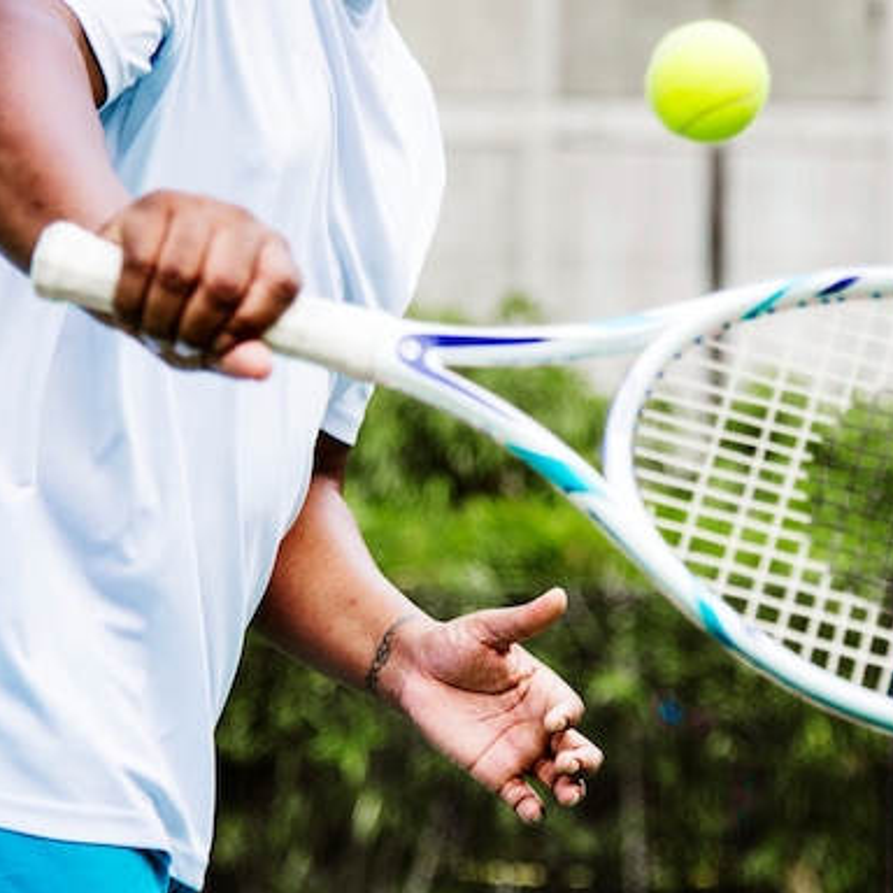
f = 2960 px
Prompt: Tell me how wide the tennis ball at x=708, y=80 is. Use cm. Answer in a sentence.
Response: The breadth of the tennis ball at x=708, y=80 is about 6.6 centimetres.

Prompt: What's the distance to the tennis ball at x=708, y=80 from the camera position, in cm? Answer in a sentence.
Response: The estimated depth of the tennis ball at x=708, y=80 from the camera is 158.3 centimetres.

